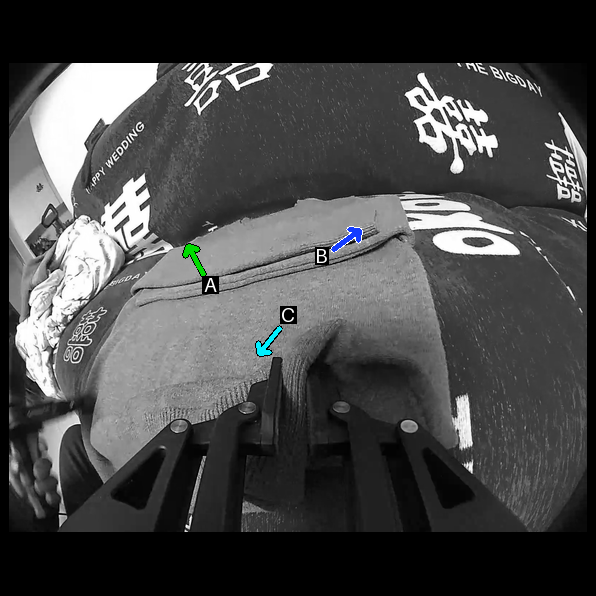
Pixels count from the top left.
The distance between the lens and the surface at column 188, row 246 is 15 inches.
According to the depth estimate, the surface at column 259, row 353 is 6 inches from the camera.
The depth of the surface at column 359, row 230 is 7 inches.
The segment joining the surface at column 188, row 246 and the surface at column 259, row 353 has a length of 13 inches.
